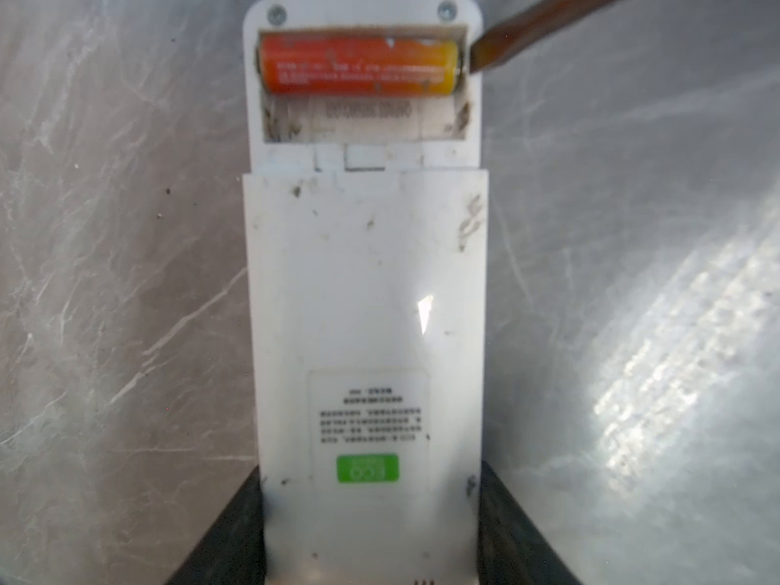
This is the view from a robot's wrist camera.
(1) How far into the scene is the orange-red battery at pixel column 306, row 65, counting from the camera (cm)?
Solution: Roughly 7.2cm from the viewpoint.
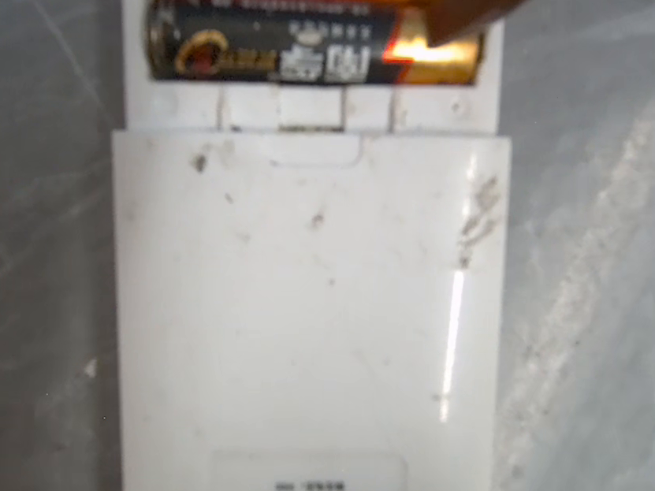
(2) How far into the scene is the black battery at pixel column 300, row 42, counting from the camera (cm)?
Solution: Roughly 7.1cm from the viewpoint.
